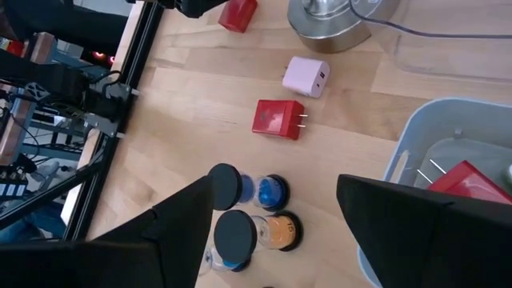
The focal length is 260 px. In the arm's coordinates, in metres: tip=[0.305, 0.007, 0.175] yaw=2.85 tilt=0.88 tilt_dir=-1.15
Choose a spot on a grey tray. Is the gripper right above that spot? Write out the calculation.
Grey tray: pixel (416, 161)
Where the gripper would land: (386, 202)
Error right in the picture ≈ 0.032 m
Error up in the picture ≈ 0.035 m
Picture right, in the arm's axes = (cos(yaw), sin(yaw)) = (cos(2.85), sin(2.85)) = (-0.958, 0.287)
Picture up, in the arm's axes = (-sin(yaw), cos(yaw)) = (-0.287, -0.958)
Move = error right * picture right + error up * picture up = 0.032 * (-0.958, 0.287) + 0.035 * (-0.287, -0.958) = (-0.041, -0.024) m
Goal = tip + move = (0.305, 0.007) + (-0.041, -0.024) = (0.264, -0.017) m
Distance to move = sqrt((-0.041)^2 + (-0.024)^2) = 0.048 m
Lined up (within 0.02 m)? 0.048 >= 0.02, so no
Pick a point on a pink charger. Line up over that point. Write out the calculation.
Pink charger: pixel (306, 77)
Where the gripper would land: (386, 202)
Error right in the picture ≈ -0.065 m
Error up in the picture ≈ 0.146 m
Picture right, in the arm's axes = (cos(yaw), sin(yaw)) = (cos(2.85), sin(2.85)) = (-0.958, 0.287)
Picture up, in the arm's axes = (-sin(yaw), cos(yaw)) = (-0.287, -0.958)
Move = error right * picture right + error up * picture up = -0.065 * (-0.958, 0.287) + 0.146 * (-0.287, -0.958) = (0.020, -0.159) m
Goal = tip + move = (0.305, 0.007) + (0.020, -0.159) = (0.325, -0.152) m
Distance to move = sqrt(0.020^2 + (-0.159)^2) = 0.160 m
Already lined up (within 0.02 m)? 0.160 >= 0.02, so no
